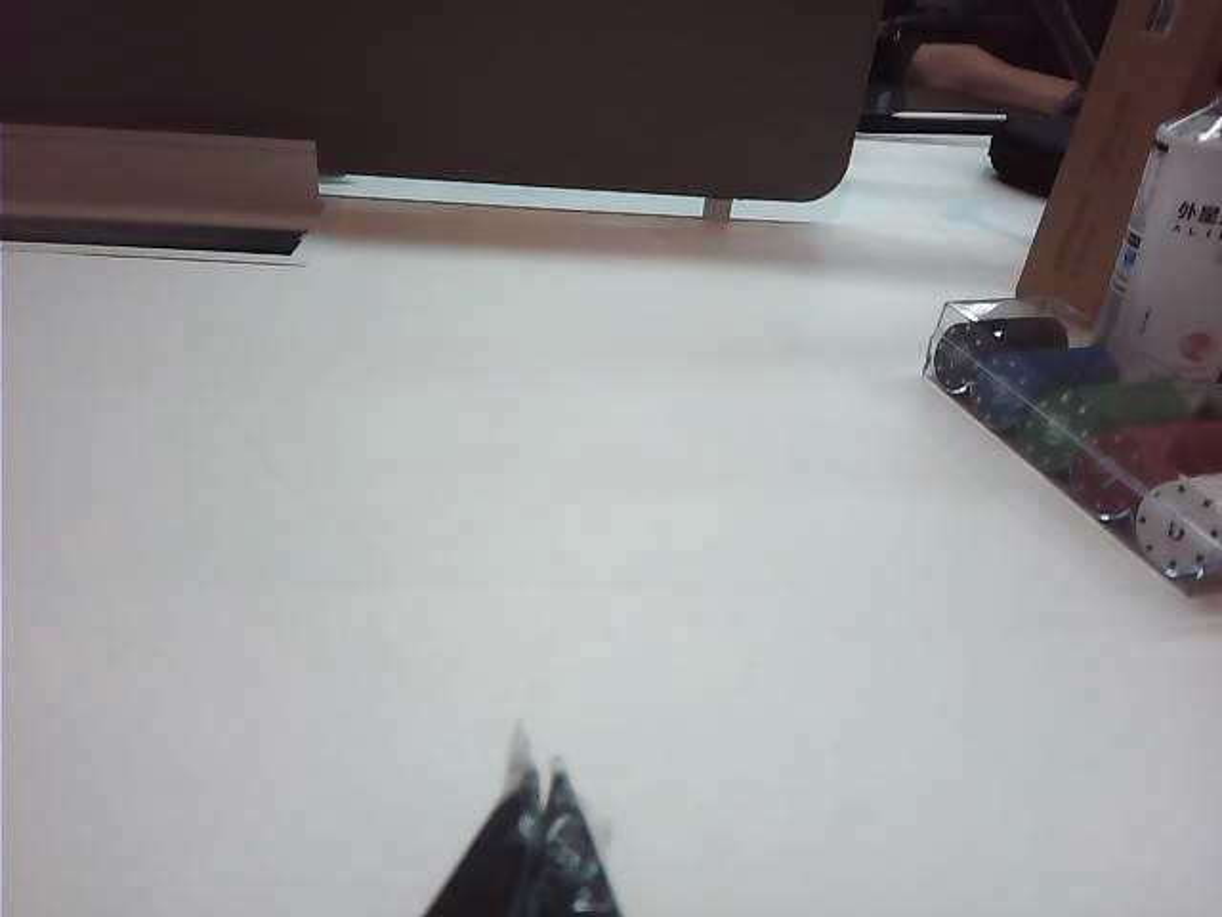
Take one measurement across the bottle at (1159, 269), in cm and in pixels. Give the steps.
Actual size ≈ 12.7 cm
Endpoints: (1159, 127), (1159, 377)
Apparent size = 377 − 127 = 250 px
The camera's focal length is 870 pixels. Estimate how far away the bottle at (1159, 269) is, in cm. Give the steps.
Distance from the camera = focal length × actual size / apparent size = 870 × 12.7 / 250 = 44.2 cm
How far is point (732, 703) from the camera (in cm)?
29.7
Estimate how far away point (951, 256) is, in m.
0.718
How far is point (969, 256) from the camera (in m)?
0.721
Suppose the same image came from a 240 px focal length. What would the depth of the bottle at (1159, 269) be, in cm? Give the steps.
Distance from the camera = focal length × actual size / apparent size = 240 × 12.7 / 250 = 12.2 cm
